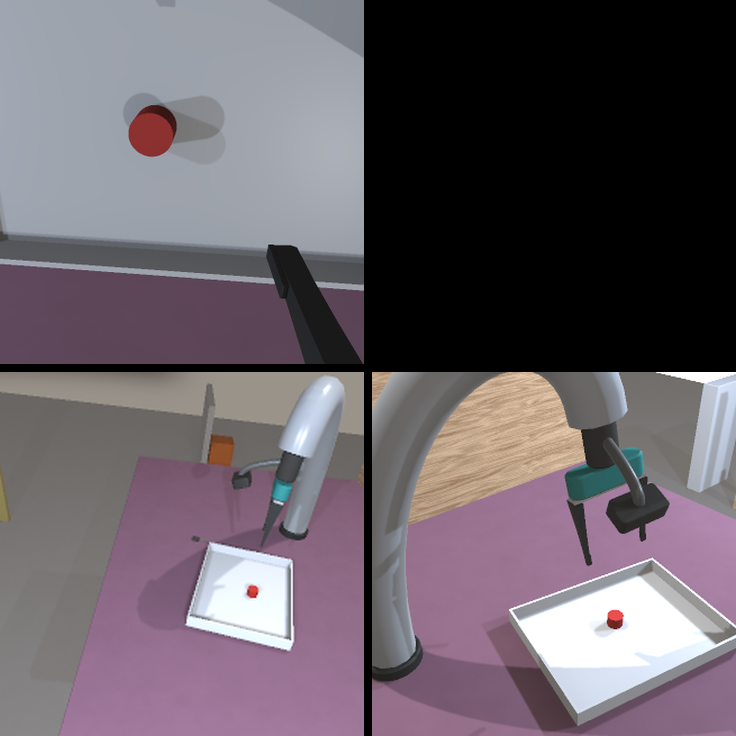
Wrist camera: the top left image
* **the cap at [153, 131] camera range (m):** 0.262
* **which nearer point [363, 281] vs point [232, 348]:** point [363, 281]
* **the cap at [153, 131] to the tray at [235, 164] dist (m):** 0.060
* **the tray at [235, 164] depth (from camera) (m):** 0.287
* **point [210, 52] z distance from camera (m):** 0.260
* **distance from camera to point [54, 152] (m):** 0.296
